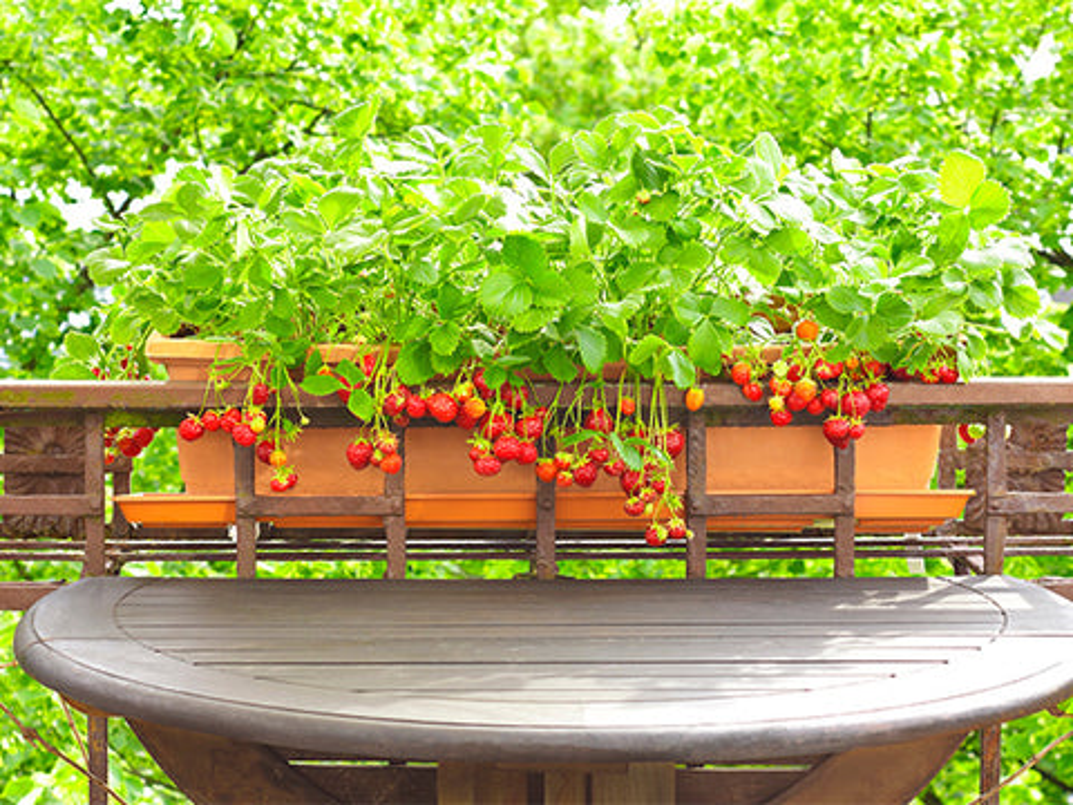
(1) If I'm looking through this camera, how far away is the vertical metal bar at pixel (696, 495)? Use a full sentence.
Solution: From where the picture was taken, the vertical metal bar at pixel (696, 495) is about 1.52m away.
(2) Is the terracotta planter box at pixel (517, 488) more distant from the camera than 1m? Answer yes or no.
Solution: yes
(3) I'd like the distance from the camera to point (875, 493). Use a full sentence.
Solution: Point (875, 493) sits 1.54m from the camera.
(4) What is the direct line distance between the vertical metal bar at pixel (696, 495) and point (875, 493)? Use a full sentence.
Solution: Measured in 3D, the distance from the vertical metal bar at pixel (696, 495) to point (875, 493) is 0.18m.
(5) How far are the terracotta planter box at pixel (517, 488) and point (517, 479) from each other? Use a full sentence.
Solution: A straight line from the terracotta planter box at pixel (517, 488) to point (517, 479) would be 0.01m long.
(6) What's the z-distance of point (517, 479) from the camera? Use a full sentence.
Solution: Point (517, 479) is at a depth of 1.52m.
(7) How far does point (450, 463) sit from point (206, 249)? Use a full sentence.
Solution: As the crow flies, point (206, 249) to point (450, 463) is 0.32m.
